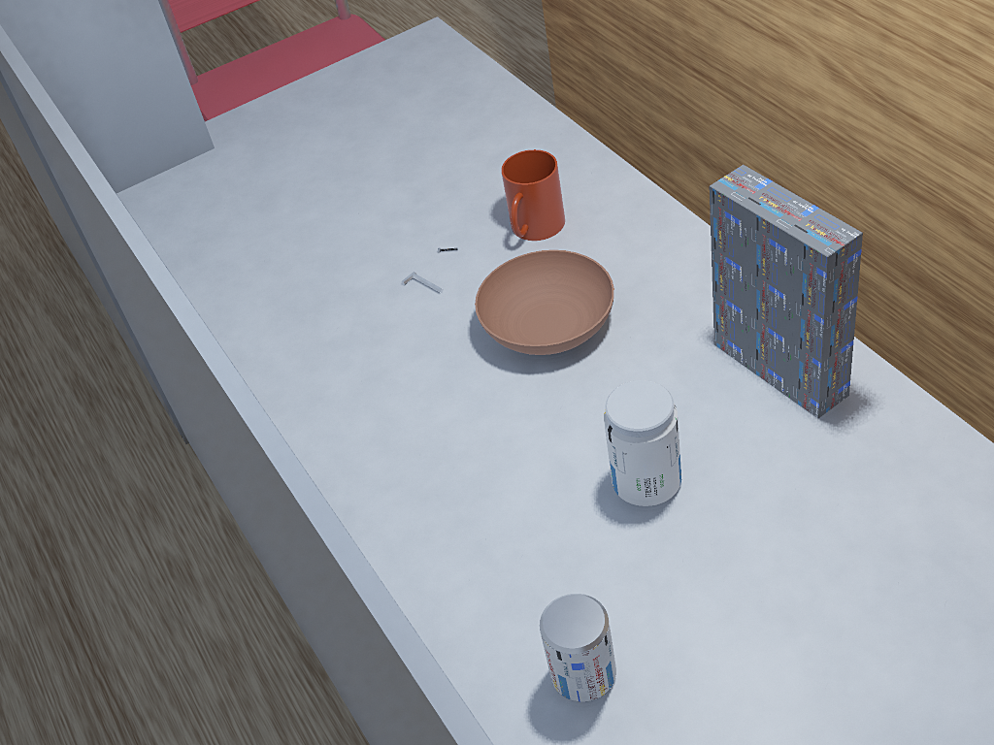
Distance of the mug at x=533, y=200 from the lens?
(A) 763 cm (B) 1549 cm (C) 376 cm (D) 185 cm

(D)

What's the spatial distance between the can at x=579, y=647 and the mug at x=533, y=200?
(A) 147 cm (B) 43 cm (C) 273 cm (D) 79 cm

(D)

Tell me by how much the bowl at x=545, y=302 is farther from the camera than the jar at x=643, y=442.
(A) 68 cm (B) 37 cm

(B)

In this picture, how far from the camera is the can at x=579, y=647?
(A) 68 cm (B) 128 cm

(B)

What's the range from the camera to point x=550, y=621?
(A) 72 cm (B) 131 cm

(B)

For my depth test, please say which of point x=550, y=699 and point x=558, y=321 is the farther object.
(A) point x=550, y=699 (B) point x=558, y=321

(B)

